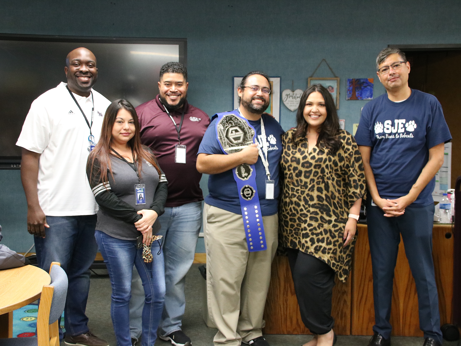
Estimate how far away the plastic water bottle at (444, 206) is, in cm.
247.5
